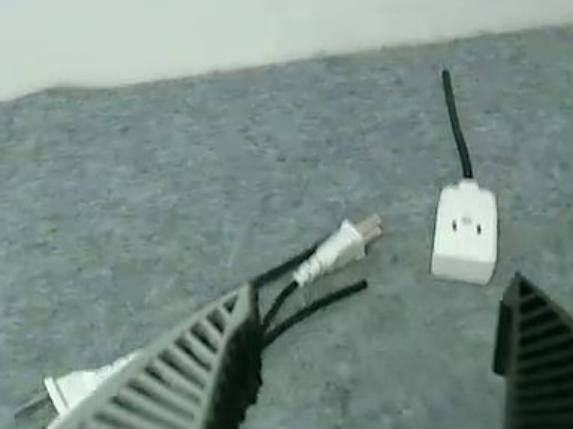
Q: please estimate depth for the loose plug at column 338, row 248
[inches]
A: It's 13.1 in away.
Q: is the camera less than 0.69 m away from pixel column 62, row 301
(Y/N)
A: Y.
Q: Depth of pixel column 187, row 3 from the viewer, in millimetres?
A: Approximately 446 mm.
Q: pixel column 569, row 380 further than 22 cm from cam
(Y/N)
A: N.
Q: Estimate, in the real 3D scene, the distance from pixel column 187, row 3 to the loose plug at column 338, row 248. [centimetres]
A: 21.4 cm
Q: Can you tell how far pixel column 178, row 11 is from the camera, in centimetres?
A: Maybe 44.9 cm.
